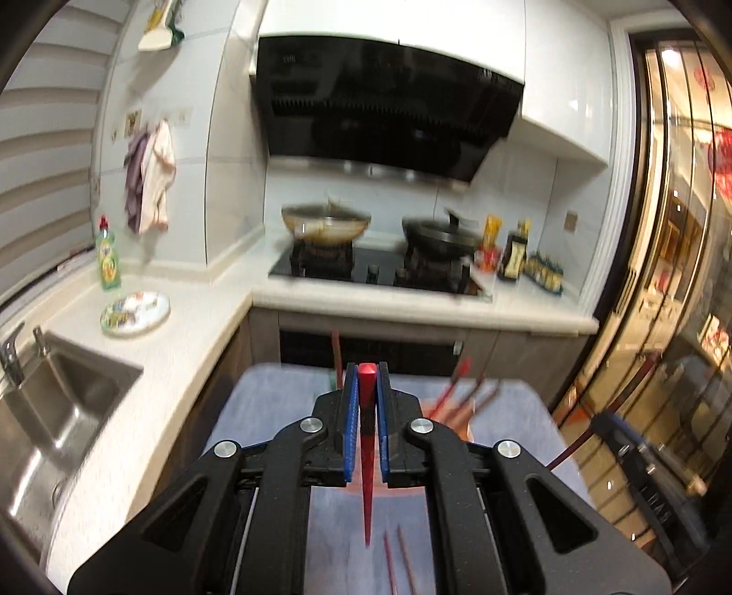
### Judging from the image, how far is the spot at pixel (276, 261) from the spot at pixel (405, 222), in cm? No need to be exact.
49 cm

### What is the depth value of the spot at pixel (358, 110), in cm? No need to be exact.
85 cm

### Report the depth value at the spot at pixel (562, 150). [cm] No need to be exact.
93 cm

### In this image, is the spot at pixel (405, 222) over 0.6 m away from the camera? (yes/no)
Yes

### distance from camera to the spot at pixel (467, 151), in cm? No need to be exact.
99 cm

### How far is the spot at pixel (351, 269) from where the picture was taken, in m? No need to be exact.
0.99 m

